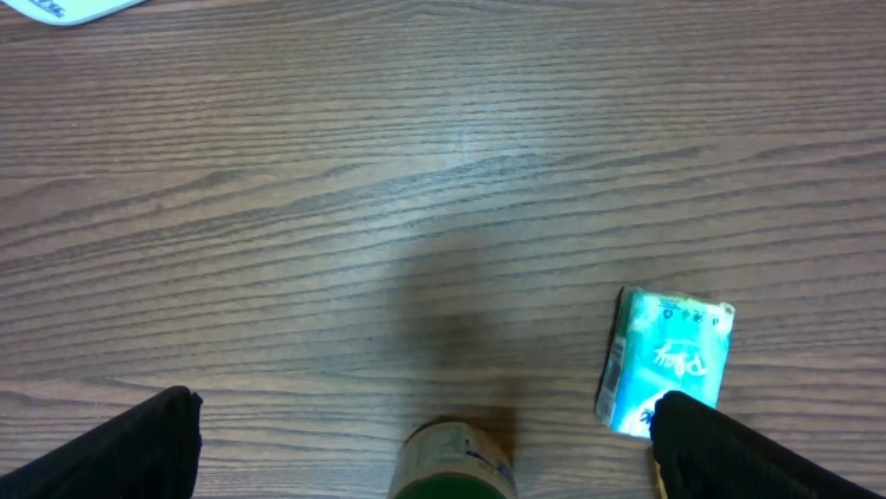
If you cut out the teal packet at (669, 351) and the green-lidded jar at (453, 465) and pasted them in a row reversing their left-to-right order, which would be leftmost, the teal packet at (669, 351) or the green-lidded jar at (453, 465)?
the teal packet
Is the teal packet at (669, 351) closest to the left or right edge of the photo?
right
